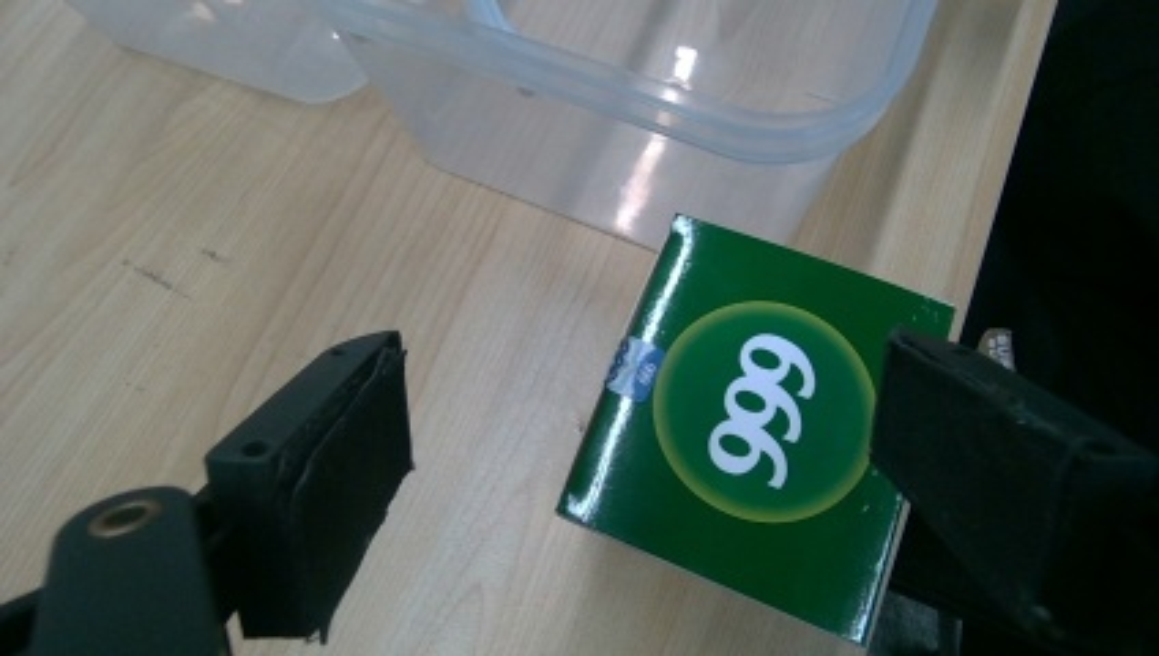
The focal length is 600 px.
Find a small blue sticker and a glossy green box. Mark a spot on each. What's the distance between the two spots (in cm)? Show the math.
Small blue sticker: pixel (638, 362), depth ≈ 15.2 cm
Glossy green box: pixel (725, 476), depth ≈ 14.2 cm
Offset across the image ≈ 3.4 cm
Depth offset = 15.2 - 14.2 = 1.0 cm
Straight-line distance = sqrt(offset across the image^2 + depth offset^2) = sqrt(3.4^2 + 1.0^2) = 3.5 cm
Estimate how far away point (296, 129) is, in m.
0.28
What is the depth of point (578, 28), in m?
0.28
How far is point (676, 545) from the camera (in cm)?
13.9
